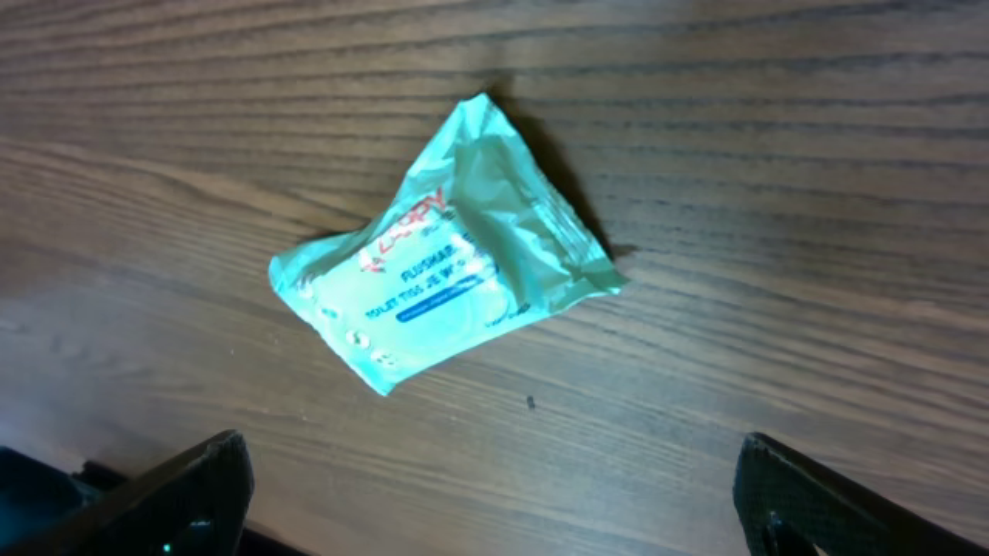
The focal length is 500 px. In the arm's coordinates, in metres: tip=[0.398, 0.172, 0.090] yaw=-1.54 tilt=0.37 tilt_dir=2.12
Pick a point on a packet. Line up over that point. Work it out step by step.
Packet: at (479, 257)
Where the gripper would land: (579, 237)
Error right in the picture: about -0.027 m
Error up in the picture: about -0.001 m
Picture right, in the arm's axes = (cos(yaw), sin(yaw)) = (cos(-1.54), sin(-1.54)) = (0.031, -1.000)
Picture up, in the arm's axes = (-sin(yaw), cos(yaw)) = (1.000, 0.031)
Move = error right * picture right + error up * picture up = -0.027 * (0.031, -1.000) + (-0.001) * (1.000, 0.031) = (-0.002, 0.027) m
Target = tip + move = (0.398, 0.172) + (-0.002, 0.027) = (0.396, 0.199) m
Distance to move = sqrt((-0.002)^2 + 0.027^2) = 0.027 m
Already lined up (within 0.02 m)? 0.027 >= 0.02, so no
